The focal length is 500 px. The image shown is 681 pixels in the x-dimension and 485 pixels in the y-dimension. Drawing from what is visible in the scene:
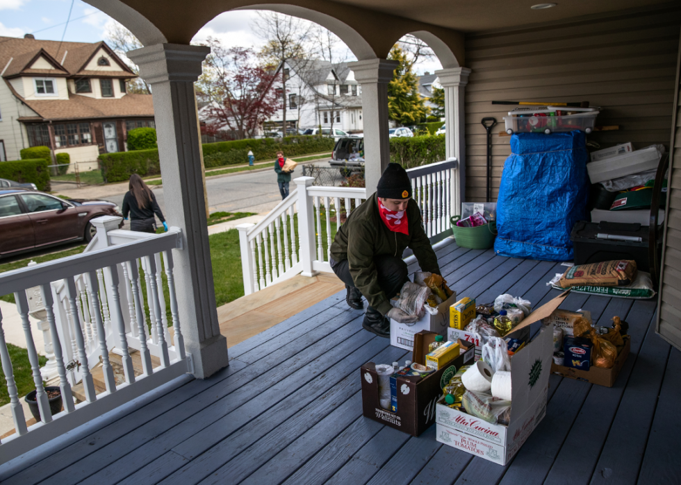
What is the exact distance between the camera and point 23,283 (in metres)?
2.19

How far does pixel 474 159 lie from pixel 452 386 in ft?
14.3

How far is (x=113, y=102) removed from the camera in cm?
2620

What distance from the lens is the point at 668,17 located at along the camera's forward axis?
472 centimetres

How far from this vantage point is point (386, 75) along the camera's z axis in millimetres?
4414

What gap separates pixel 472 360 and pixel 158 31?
2299 millimetres

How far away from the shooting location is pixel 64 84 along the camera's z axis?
2497cm

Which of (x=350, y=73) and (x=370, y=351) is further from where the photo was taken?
(x=350, y=73)

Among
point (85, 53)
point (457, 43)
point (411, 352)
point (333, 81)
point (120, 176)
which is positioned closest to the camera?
point (411, 352)

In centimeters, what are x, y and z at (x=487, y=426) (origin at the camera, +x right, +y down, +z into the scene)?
(60, 75, 205)

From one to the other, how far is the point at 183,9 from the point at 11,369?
1916 millimetres

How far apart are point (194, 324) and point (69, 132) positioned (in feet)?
83.8

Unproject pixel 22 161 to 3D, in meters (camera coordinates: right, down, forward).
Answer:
(-10.85, -2.77, 17.17)

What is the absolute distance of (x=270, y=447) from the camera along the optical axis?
2270mm

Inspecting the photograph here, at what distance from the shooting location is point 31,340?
2.21 metres

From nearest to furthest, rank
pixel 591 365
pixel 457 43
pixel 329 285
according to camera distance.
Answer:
1. pixel 591 365
2. pixel 329 285
3. pixel 457 43

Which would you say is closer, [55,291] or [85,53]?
[55,291]

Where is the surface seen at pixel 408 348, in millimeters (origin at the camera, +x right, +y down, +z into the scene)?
(431, 670, 3170)

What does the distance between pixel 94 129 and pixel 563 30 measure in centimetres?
2512

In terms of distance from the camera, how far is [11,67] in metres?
23.7

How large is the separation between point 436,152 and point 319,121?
83.1ft

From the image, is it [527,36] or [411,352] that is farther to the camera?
[527,36]

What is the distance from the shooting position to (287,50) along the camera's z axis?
23.1 m
